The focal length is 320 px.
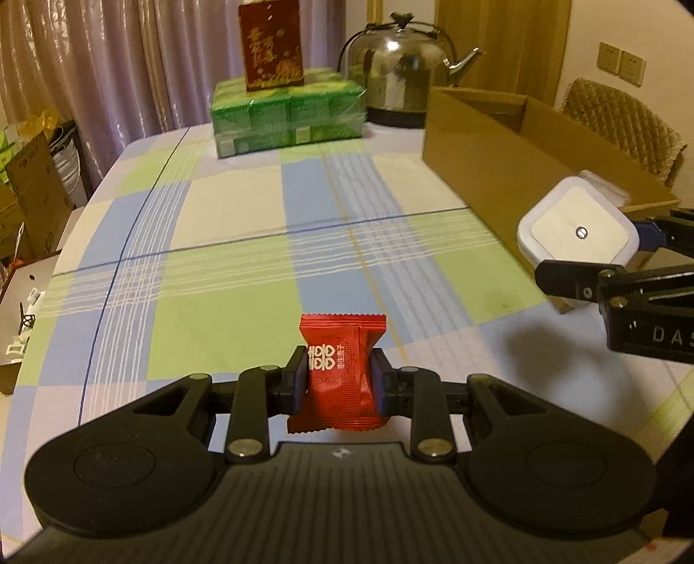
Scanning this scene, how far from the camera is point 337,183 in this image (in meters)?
0.439

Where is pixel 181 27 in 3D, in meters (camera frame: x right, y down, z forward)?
(-0.692, -1.079, 0.960)

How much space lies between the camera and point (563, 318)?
0.898 ft

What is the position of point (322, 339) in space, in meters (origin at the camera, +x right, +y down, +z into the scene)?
(-0.009, 0.029, 0.153)

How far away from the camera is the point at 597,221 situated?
139 mm

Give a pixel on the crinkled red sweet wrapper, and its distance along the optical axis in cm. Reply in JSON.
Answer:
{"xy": [341, 372], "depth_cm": 13.9}

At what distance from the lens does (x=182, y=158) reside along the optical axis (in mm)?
517

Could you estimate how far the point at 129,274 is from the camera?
0.318m

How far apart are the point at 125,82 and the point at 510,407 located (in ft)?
5.351

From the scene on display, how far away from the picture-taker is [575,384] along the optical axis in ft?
0.730

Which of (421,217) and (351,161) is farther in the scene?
(351,161)

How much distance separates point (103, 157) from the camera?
120.3 centimetres

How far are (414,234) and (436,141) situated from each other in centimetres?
17.6

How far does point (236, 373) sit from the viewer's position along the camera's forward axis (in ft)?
0.791

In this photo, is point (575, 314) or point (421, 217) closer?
point (575, 314)

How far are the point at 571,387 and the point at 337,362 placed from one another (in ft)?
0.742

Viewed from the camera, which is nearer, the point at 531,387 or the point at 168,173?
the point at 531,387

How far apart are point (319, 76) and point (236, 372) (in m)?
0.579
